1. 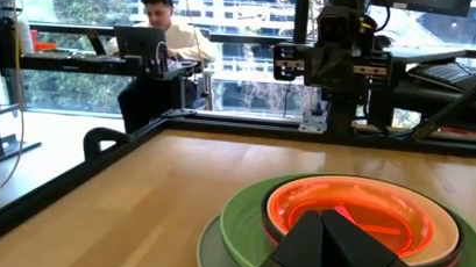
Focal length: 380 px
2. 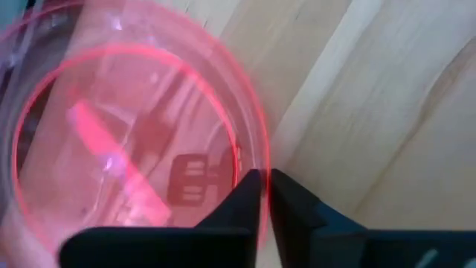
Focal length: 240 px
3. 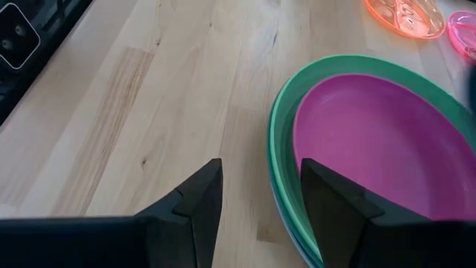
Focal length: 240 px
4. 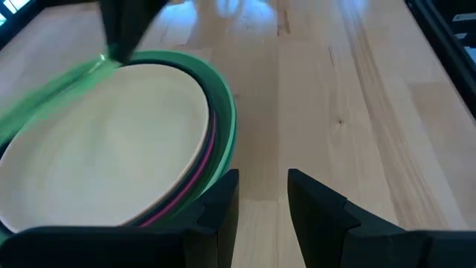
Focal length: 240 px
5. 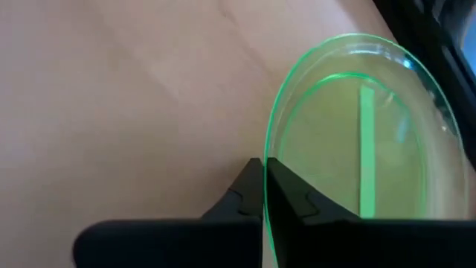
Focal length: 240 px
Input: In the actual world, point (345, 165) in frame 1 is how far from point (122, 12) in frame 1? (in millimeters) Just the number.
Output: 2946
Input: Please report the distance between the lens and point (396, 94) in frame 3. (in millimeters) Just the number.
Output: 248
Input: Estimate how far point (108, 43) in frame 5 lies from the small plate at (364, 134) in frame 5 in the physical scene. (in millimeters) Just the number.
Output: 140
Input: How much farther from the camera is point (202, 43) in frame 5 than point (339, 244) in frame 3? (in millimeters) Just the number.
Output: 34
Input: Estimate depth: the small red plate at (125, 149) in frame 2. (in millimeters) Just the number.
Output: 142
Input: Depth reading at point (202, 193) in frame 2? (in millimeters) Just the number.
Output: 127
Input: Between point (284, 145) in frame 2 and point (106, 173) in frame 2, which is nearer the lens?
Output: point (284, 145) in frame 2
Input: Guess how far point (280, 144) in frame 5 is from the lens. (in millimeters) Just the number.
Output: 120
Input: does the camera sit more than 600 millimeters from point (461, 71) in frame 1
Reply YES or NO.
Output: YES.
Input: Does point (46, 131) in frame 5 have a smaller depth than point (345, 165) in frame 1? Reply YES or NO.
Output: YES.
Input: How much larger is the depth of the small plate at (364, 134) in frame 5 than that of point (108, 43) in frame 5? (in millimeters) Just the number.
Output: 49
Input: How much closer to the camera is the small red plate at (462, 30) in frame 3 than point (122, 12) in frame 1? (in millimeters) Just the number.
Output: 2757
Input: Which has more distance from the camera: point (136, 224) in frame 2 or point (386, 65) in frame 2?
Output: point (136, 224) in frame 2
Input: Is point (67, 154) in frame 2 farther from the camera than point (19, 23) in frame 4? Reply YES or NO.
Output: NO.
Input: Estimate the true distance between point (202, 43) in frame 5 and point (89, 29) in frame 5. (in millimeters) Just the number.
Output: 45
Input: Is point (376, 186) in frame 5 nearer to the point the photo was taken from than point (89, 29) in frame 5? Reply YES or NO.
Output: NO.
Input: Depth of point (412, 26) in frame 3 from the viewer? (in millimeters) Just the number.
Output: 402
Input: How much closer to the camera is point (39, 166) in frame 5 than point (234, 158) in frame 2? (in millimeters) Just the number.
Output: 40
